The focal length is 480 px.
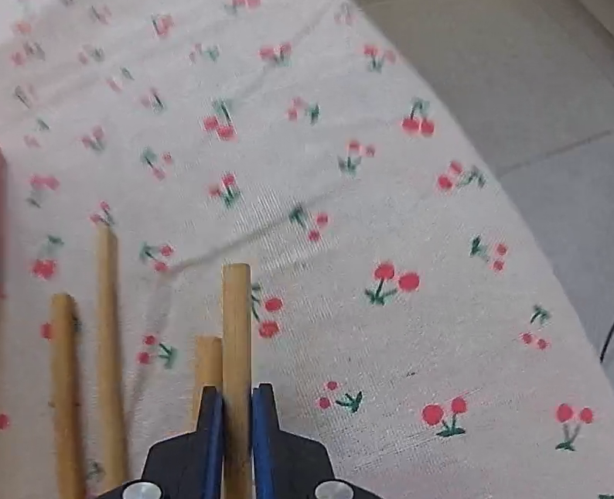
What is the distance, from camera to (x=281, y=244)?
0.158m

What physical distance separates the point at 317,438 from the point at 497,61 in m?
0.533

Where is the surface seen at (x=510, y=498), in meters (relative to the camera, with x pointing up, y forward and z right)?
(-0.072, 0.120, 0.064)

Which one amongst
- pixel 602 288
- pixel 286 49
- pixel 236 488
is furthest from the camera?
pixel 602 288

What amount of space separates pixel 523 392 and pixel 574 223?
14.58 inches

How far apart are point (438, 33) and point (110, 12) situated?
17.55 inches

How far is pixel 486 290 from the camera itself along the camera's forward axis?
14.6 cm

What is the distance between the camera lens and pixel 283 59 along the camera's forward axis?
0.628 ft

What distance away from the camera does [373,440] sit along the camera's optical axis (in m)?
0.132

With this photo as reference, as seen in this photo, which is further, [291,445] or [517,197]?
[517,197]

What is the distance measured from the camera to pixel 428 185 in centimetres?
16.2

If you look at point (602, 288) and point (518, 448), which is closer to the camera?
point (518, 448)

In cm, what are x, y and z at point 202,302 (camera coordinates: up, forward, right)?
(-1.7, 15.2, -3.4)

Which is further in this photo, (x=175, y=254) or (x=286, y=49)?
(x=286, y=49)

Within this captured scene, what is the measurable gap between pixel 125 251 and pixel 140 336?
1.28 inches

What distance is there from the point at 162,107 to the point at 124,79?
0.030m

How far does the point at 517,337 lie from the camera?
0.139 metres

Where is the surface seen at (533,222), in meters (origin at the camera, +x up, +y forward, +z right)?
(0.030, 0.436, 0.225)

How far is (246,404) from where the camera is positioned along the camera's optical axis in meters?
0.122

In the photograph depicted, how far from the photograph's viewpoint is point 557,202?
443mm

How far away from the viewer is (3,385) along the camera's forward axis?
14.5 cm

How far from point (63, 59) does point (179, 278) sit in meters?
0.143

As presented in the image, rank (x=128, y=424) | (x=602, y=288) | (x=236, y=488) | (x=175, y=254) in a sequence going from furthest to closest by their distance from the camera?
(x=602, y=288)
(x=175, y=254)
(x=128, y=424)
(x=236, y=488)
